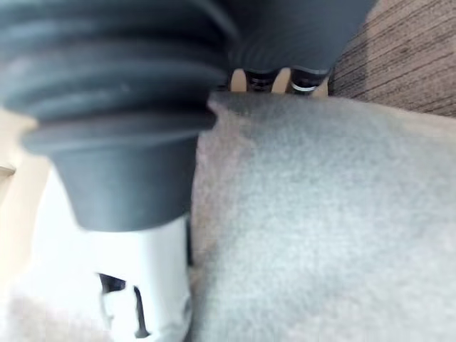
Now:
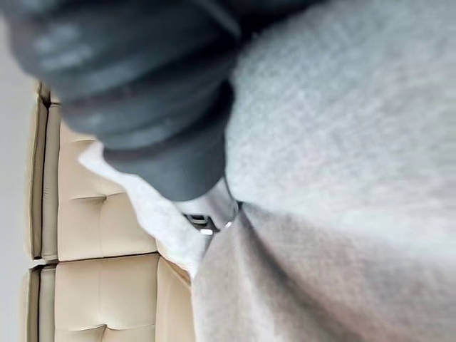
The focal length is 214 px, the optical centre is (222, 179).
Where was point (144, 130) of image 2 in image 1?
moved
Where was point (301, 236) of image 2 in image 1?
out of view
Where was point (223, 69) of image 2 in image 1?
moved
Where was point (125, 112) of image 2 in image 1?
moved
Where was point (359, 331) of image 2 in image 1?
out of view
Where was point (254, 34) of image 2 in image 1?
moved
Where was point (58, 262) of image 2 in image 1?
out of view
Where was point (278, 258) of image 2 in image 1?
out of view
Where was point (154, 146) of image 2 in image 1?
moved
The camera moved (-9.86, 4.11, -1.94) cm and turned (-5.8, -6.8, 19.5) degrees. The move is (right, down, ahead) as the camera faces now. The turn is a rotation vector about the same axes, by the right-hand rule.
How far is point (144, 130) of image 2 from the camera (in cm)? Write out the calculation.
In image 1: it moved, so can't triangulate
Depth by eye ≈ 6.8 cm
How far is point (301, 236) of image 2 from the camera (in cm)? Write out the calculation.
In image 1: out of view, so can't triangulate
Depth by eye ≈ 8.8 cm
